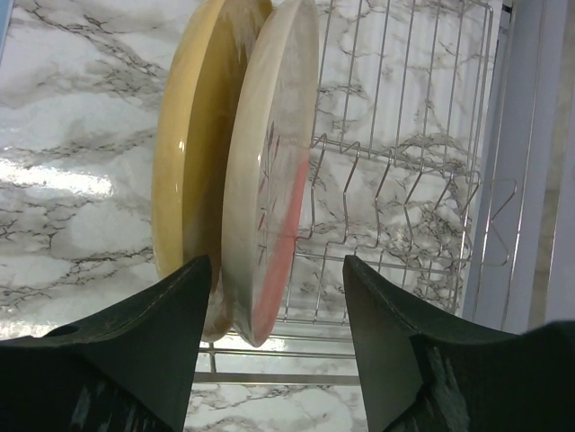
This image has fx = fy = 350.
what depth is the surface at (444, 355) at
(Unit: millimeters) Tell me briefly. About 51 millimeters.
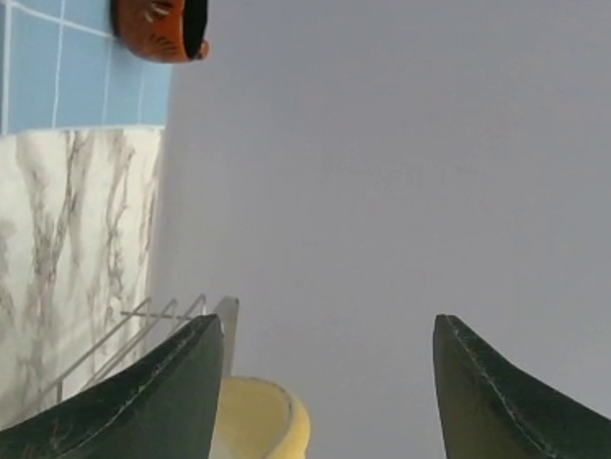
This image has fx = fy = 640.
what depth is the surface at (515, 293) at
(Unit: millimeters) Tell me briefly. About 681 millimeters.
